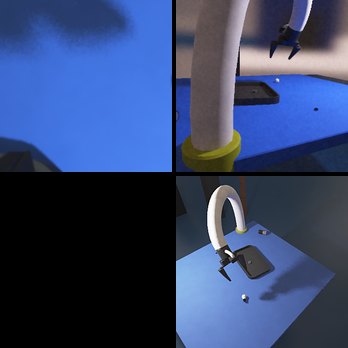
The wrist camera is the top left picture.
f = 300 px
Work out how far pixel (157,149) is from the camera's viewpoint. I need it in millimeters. 237 millimeters
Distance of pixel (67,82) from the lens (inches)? 10.9 inches
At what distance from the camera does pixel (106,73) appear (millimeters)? 269 millimeters
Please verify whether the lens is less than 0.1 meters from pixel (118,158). Nope
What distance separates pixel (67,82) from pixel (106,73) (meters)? 0.035 meters
